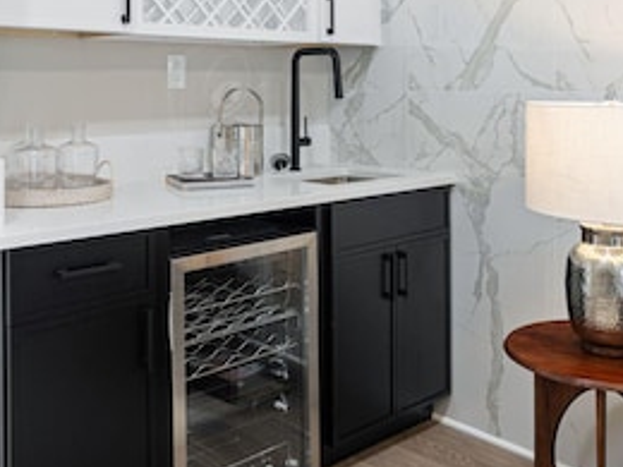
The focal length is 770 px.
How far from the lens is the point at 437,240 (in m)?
2.91

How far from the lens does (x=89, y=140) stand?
2609 millimetres

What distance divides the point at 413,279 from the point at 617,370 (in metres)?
1.04

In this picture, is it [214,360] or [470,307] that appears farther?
[470,307]

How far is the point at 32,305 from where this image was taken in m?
1.83

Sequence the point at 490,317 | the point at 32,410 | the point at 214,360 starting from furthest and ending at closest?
1. the point at 490,317
2. the point at 214,360
3. the point at 32,410

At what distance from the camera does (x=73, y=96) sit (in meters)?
2.55

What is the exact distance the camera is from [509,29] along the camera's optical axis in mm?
2651

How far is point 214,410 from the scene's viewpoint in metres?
2.38

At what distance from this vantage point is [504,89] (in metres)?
2.69

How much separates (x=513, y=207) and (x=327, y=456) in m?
1.07

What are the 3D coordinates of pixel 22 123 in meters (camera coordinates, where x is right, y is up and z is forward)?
(-0.93, 0.36, 2.42)

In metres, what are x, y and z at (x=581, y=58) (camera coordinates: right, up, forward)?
(0.89, 0.58, 2.48)

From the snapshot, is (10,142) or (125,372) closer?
(125,372)

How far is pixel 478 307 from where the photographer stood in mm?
2910

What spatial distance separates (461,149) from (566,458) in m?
1.13

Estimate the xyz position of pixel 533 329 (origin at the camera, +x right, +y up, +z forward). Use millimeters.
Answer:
(615, -258, 2176)

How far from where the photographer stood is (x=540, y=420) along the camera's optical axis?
201cm

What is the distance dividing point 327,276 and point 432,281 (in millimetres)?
552

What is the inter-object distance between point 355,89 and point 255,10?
2.36 ft

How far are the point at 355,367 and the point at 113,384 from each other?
937mm

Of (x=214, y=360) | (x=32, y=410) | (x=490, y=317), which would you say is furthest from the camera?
(x=490, y=317)

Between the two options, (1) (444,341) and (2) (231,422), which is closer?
(2) (231,422)
